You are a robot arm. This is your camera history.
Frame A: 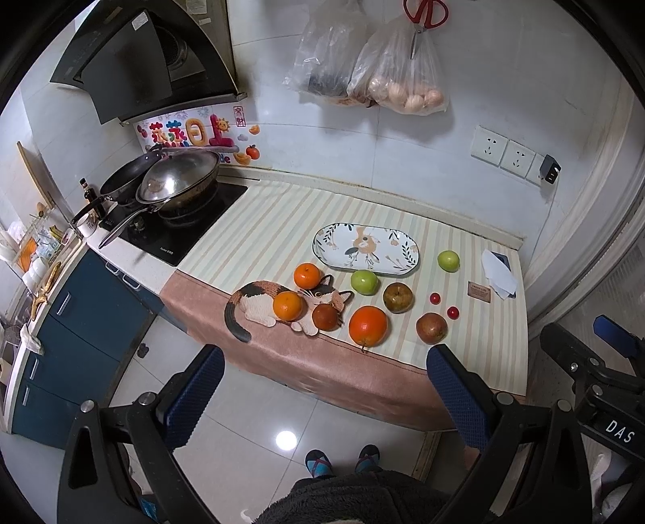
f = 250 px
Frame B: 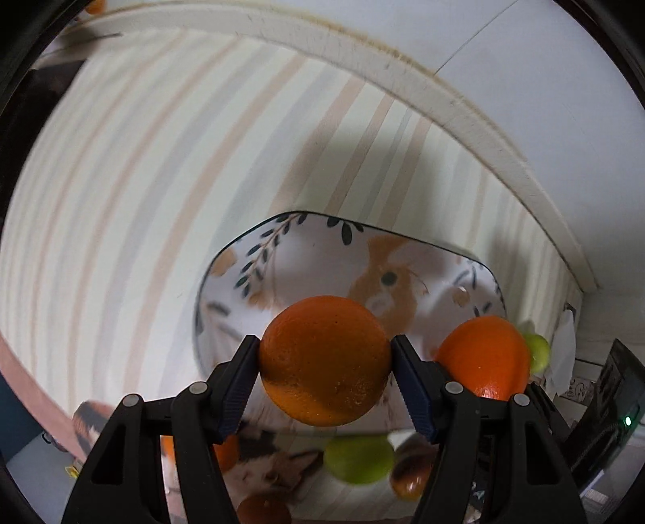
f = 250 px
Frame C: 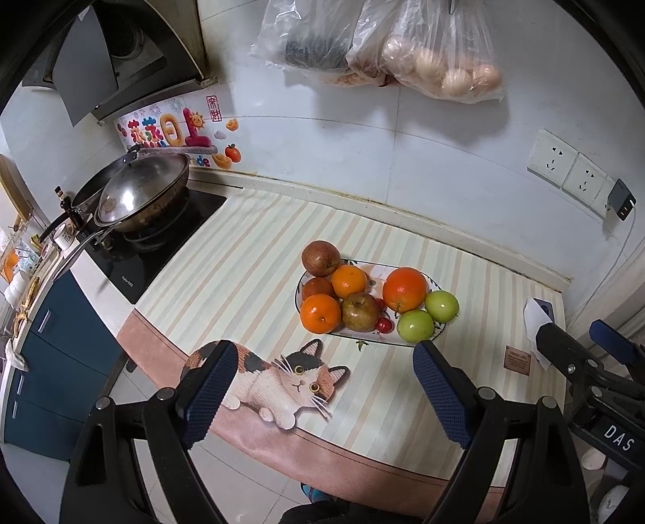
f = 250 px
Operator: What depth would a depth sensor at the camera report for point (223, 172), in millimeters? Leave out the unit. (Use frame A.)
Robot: 902
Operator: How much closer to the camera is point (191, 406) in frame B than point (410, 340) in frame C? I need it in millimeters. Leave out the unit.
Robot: 303
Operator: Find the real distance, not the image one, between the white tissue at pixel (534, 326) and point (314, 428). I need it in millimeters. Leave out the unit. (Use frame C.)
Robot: 469
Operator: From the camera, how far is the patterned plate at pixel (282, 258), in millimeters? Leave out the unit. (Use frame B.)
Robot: 166
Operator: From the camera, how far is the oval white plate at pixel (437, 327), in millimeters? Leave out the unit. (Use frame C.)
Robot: 388
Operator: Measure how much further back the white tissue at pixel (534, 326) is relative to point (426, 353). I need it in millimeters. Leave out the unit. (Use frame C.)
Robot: 266
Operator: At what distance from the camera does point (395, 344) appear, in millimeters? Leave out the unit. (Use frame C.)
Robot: 374
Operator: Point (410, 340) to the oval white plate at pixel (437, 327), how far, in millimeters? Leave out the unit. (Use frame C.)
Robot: 66
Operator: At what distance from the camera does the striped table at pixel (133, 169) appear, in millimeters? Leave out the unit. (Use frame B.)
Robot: 149
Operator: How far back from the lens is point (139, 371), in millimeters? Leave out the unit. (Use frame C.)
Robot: 1071
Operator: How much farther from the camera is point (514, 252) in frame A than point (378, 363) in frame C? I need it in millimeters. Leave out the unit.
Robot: 256
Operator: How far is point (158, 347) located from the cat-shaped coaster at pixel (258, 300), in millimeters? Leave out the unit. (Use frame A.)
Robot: 1184
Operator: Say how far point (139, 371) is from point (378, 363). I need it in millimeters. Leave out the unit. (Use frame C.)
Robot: 1429
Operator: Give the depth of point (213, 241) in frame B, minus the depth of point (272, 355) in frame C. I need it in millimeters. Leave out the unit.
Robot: -230
